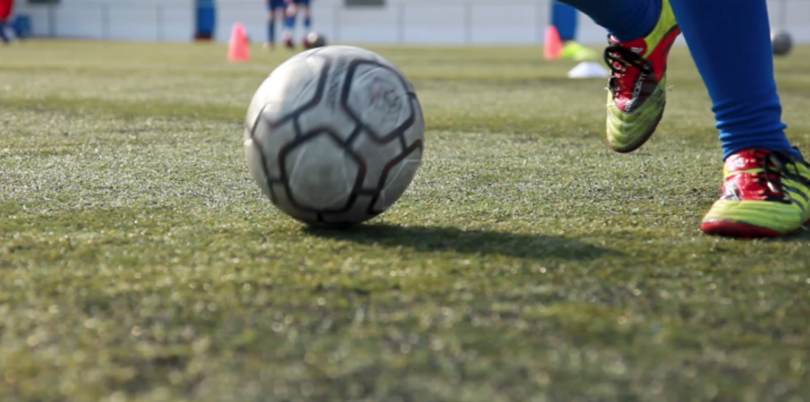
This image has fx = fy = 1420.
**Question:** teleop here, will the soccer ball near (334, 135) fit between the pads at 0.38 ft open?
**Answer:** Nope

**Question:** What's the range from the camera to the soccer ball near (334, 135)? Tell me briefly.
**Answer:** Depth: 5.5 ft.

